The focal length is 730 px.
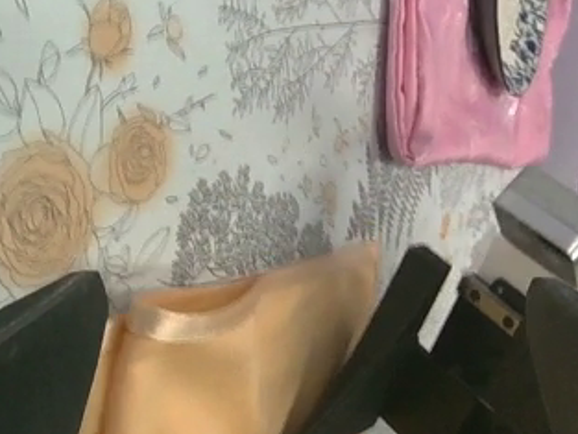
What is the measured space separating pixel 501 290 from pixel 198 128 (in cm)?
15.9

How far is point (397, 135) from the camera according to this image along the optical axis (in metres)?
0.384

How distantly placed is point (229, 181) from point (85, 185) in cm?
7.5

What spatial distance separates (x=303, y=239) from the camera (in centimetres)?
32.8

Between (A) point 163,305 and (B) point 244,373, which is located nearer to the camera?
(A) point 163,305

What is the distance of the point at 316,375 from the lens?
34.1 centimetres

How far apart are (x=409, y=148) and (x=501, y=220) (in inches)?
4.03

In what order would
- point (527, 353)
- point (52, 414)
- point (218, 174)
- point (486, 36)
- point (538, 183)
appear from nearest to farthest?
point (52, 414), point (218, 174), point (538, 183), point (527, 353), point (486, 36)

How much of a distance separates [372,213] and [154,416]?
0.659 feet

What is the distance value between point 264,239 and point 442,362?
112 mm

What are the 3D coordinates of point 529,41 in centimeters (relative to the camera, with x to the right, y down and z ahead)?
(21.7, -15.8, 64.1)

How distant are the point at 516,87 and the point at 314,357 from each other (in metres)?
0.358

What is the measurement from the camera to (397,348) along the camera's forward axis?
334 millimetres

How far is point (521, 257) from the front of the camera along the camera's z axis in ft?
1.029

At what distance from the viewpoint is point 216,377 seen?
0.260m

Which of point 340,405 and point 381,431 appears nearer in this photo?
point 340,405

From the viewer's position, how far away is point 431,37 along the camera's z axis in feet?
1.281

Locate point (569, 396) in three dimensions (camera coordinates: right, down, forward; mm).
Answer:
(49, 31, 124)

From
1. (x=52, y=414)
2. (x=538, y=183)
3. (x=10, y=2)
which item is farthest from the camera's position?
(x=538, y=183)

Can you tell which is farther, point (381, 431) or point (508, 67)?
point (508, 67)

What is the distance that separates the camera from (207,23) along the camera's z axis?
244 millimetres

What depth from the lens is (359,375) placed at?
1.075 ft

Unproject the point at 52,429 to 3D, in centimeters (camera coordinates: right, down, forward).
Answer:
(-4.0, 3.6, 12.6)
